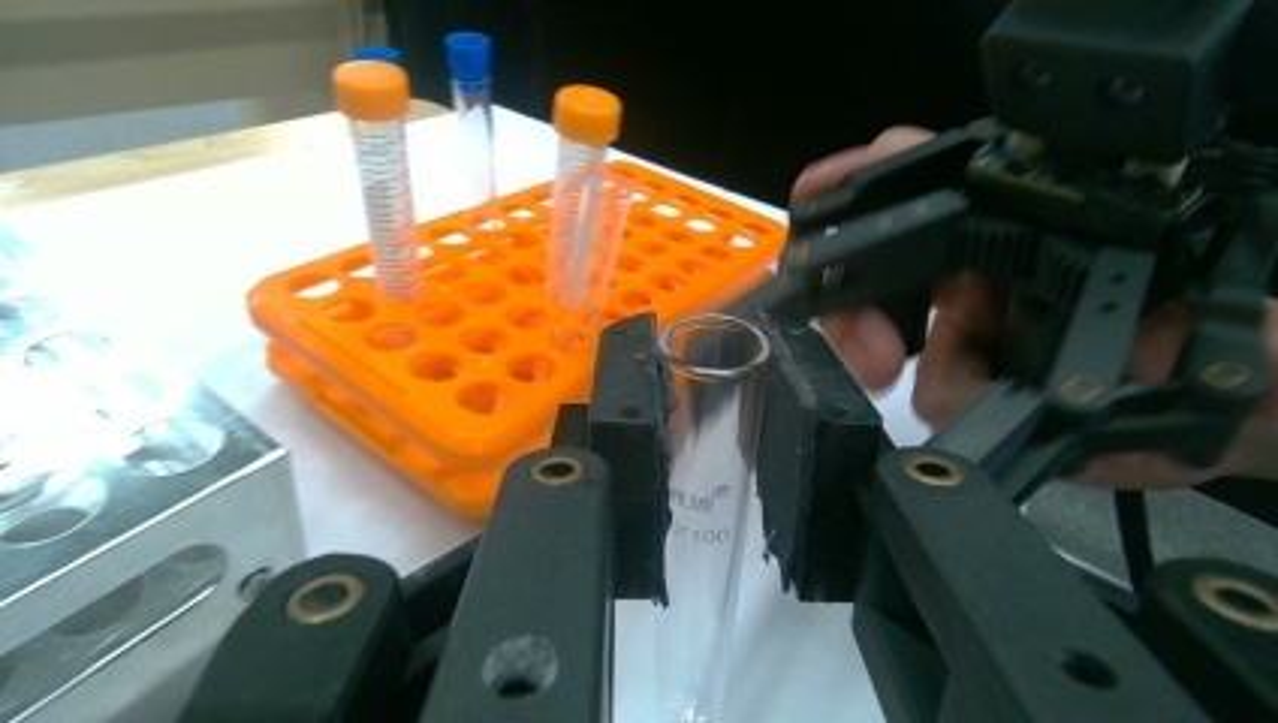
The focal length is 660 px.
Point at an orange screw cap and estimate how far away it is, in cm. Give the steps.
Position in the image: (589, 106)
Endpoints: (553, 114), (619, 114)
Size in pixels = 619 - 553 = 66 px
Actual size ≈ 2.1 cm
Distance from the camera = focal length · actual size / size in pixels = 660 · 2.1 / 66 = 21.0 cm
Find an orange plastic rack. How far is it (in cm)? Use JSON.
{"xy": [438, 372], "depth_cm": 22.5}
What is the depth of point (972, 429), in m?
0.098
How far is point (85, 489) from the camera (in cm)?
13.1
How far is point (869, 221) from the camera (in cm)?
16.8
